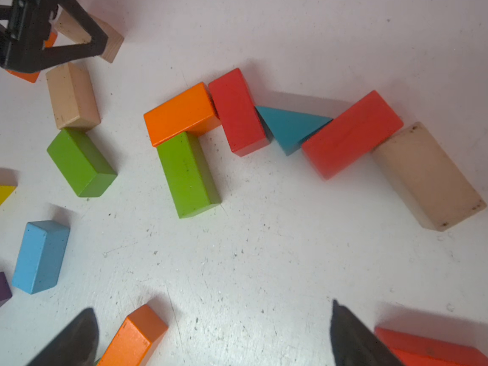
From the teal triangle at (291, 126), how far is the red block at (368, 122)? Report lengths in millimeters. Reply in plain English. Roughly 50 millimetres.
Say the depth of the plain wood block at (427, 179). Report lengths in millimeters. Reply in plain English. The camera is 179 millimetres from the plain wood block at (427, 179).
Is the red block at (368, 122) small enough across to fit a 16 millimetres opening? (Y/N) N
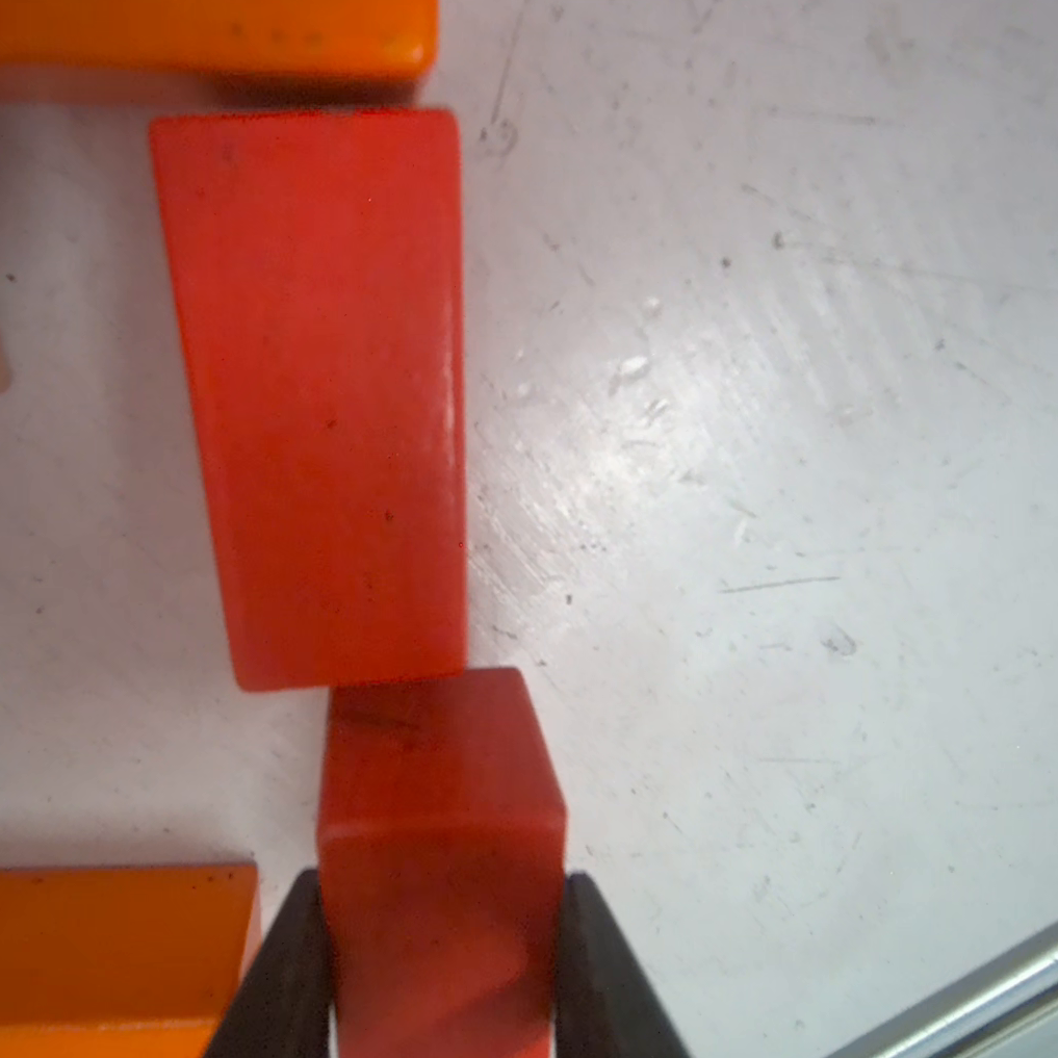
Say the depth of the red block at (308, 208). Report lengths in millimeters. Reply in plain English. The camera is 68 millimetres from the red block at (308, 208).
